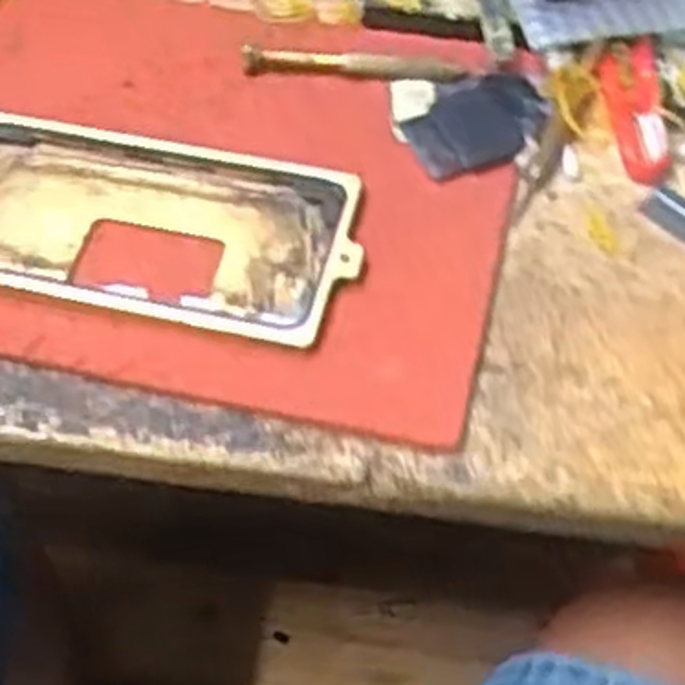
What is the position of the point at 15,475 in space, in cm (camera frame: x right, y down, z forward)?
(-27.0, 11.0, 99.2)

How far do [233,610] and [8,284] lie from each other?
592 mm

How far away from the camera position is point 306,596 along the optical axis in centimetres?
98.9

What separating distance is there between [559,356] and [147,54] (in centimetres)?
22.3

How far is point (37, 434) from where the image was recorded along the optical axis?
422 millimetres

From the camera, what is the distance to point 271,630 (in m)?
0.96

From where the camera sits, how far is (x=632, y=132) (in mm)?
503

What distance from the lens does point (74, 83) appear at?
508 millimetres

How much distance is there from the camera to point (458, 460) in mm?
421

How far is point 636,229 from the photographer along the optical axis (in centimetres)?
47.9

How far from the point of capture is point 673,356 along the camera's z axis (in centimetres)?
44.5

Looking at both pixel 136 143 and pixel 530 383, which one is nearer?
pixel 530 383

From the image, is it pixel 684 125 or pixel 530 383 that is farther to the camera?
pixel 684 125

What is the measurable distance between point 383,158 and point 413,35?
0.07m

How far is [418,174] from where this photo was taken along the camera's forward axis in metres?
0.49

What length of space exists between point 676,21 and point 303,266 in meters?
0.19

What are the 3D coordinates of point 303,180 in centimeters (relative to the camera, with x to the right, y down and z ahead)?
(-1.6, -6.3, 47.8)

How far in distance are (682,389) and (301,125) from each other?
7.04 inches

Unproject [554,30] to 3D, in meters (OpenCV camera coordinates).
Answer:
(0.085, -0.127, 0.513)

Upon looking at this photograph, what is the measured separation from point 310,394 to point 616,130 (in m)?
0.17
